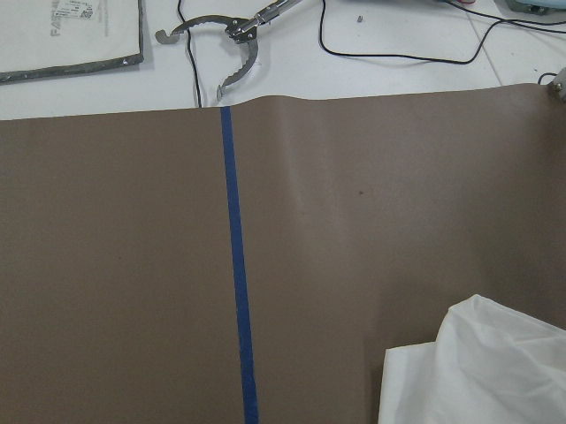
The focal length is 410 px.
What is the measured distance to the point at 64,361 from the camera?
31.1cm

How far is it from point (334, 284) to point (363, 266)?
0.031 meters

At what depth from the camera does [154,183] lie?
38.3 centimetres

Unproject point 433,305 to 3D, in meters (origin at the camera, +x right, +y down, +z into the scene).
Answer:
(0.126, 0.076, 0.345)

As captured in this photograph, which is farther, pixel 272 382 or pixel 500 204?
pixel 500 204

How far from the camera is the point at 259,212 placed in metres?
0.374

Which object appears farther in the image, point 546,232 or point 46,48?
point 46,48

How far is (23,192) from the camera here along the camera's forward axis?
0.373 meters

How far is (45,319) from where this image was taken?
32.4 cm

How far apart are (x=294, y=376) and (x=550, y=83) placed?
0.422 meters

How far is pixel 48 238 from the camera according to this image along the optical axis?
35.4 cm

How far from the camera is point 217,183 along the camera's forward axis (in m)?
0.386

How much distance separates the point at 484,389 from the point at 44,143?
443 mm

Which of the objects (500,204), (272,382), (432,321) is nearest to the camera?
(272,382)

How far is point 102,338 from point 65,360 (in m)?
0.030

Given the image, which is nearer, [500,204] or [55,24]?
[500,204]

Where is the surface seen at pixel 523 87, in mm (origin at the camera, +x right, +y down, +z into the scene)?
(268, -143, 458)

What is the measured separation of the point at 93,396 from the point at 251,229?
17.6 cm

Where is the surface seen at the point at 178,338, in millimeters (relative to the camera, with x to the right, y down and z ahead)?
(-82, 98, 322)

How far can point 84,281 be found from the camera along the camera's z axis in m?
0.339

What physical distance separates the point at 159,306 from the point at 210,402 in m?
0.085

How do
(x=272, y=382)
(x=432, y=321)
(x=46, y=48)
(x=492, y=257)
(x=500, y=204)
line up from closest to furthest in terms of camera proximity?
(x=272, y=382)
(x=432, y=321)
(x=492, y=257)
(x=500, y=204)
(x=46, y=48)

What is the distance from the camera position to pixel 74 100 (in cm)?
55.4
